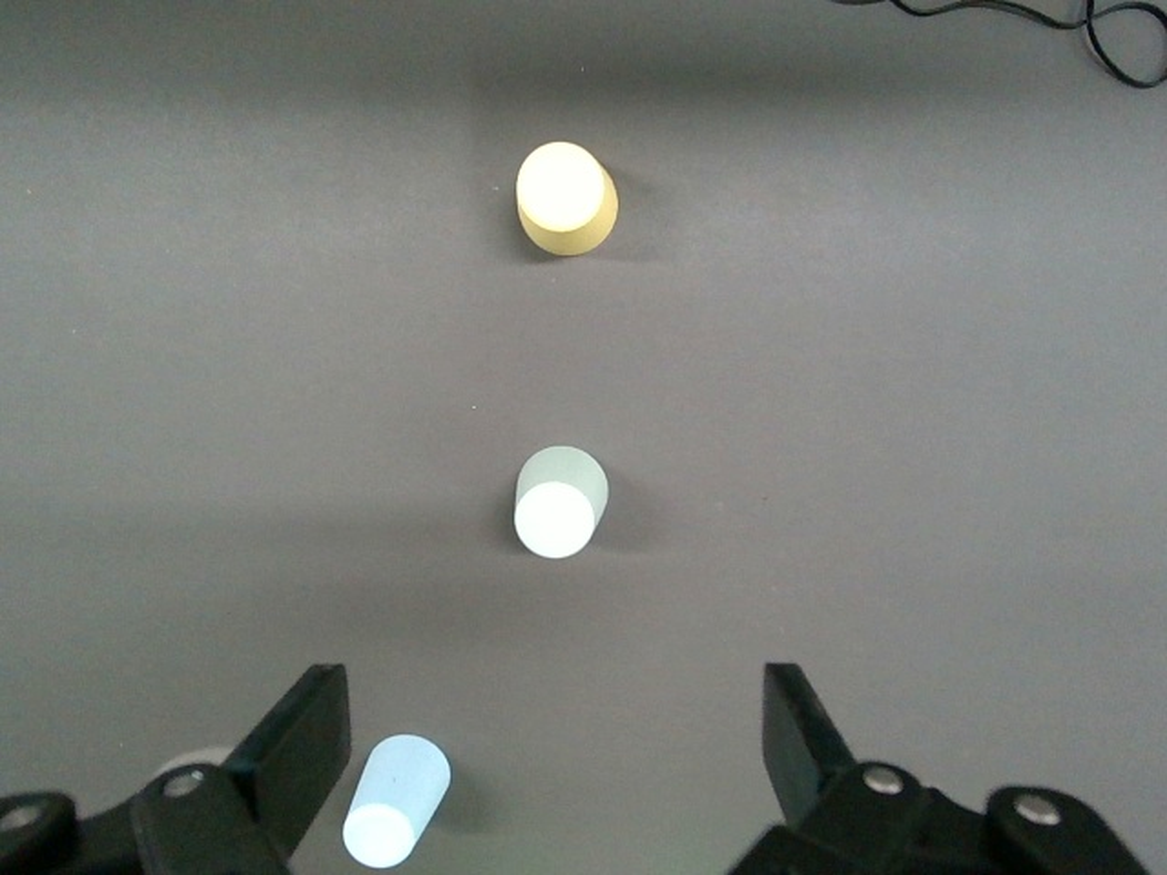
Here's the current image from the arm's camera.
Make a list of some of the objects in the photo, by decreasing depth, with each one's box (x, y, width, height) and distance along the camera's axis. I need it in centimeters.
- light blue cylinder: [343, 735, 107, 133], 57.3 cm
- light blue cylinder: [514, 447, 95, 113], 50.1 cm
- yellow cylinder: [516, 142, 102, 113], 45.9 cm

